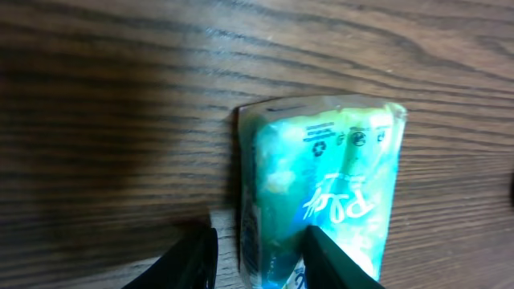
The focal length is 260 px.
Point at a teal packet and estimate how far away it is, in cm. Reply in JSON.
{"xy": [320, 141], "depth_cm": 8.2}
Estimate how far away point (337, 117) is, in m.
0.09
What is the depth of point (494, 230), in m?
0.18
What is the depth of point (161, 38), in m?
0.08
